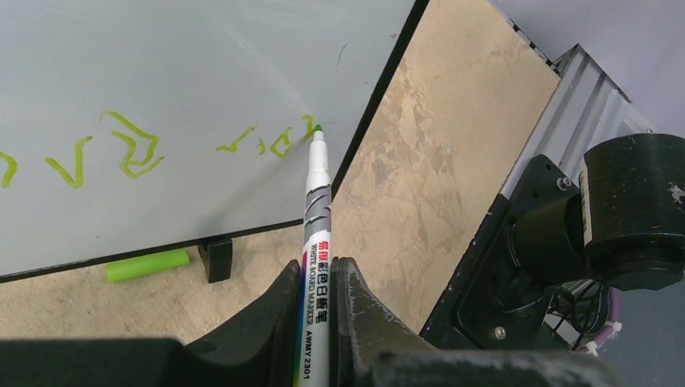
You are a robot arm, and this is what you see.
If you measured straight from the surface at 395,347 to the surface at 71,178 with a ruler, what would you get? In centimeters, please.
roughly 13.7 centimetres
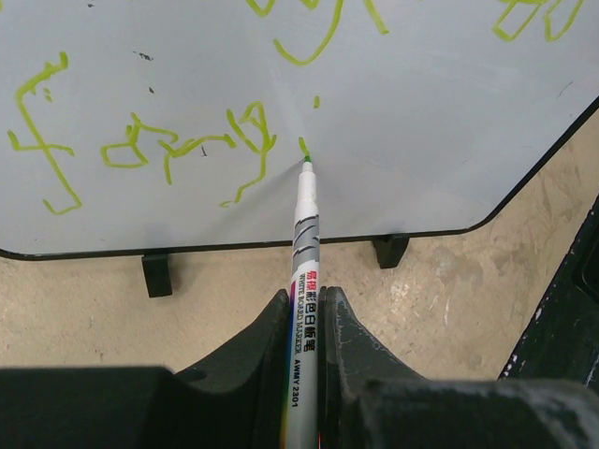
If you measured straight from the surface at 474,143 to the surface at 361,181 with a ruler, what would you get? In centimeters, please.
roughly 6.0 centimetres
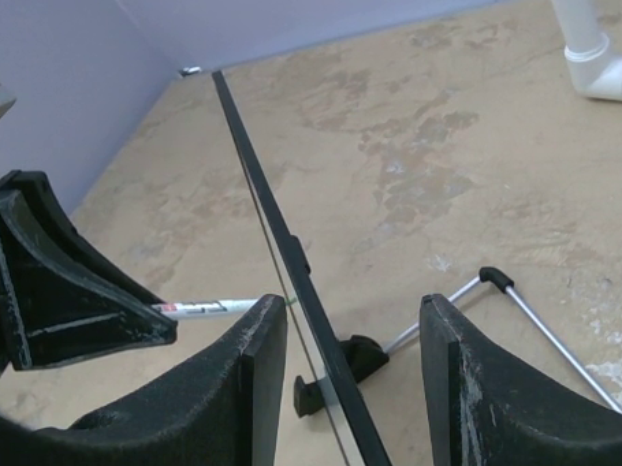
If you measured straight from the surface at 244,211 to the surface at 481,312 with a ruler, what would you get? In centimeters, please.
roughly 31.6 centimetres
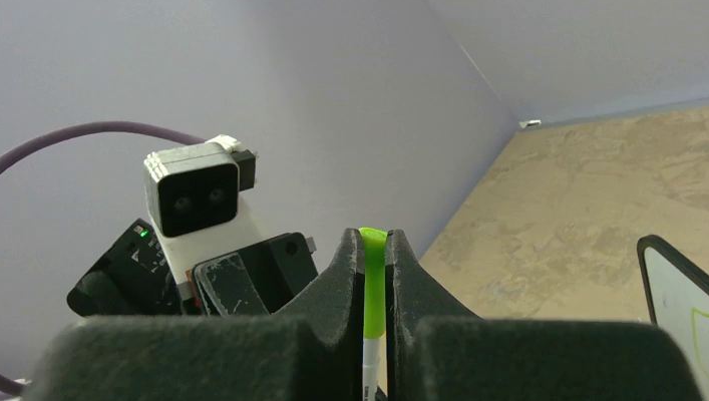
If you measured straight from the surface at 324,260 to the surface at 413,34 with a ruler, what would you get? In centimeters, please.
roughly 45.1 centimetres
